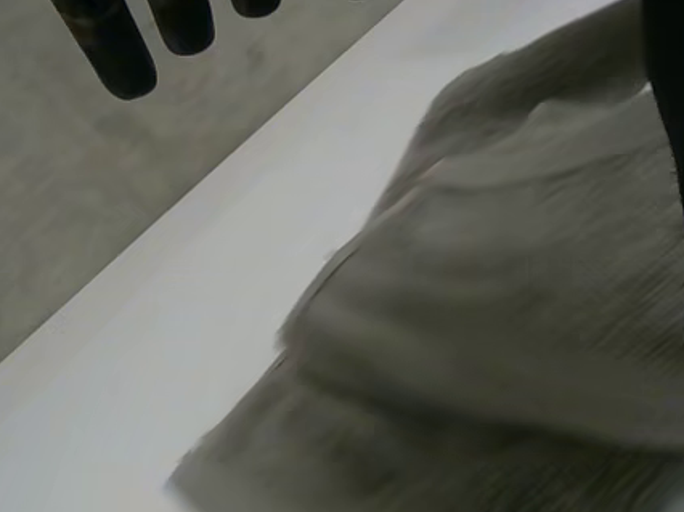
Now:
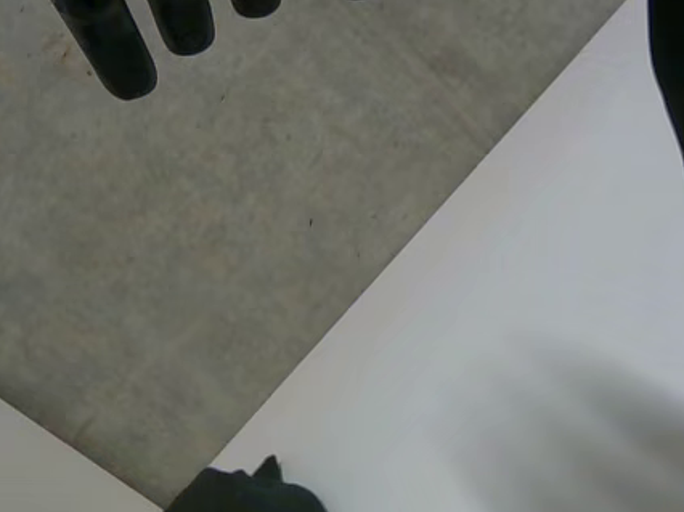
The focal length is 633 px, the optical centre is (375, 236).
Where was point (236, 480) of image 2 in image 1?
out of view
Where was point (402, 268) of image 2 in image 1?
[44, 339]
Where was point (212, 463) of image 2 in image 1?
out of view
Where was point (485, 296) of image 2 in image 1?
[106, 373]
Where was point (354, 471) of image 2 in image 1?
out of view
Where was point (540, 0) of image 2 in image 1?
[221, 78]
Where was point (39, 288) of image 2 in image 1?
out of view
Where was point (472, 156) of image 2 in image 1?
[141, 222]
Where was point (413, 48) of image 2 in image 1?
[81, 105]
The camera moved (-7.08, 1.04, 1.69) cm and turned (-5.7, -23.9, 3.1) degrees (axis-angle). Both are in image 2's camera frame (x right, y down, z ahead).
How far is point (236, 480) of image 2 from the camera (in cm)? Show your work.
In image 1: out of view, so can't triangulate
Depth by eye ≈ 44.6 cm
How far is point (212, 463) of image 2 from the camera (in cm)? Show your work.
In image 1: out of view, so can't triangulate
Depth by eye ≈ 71.7 cm
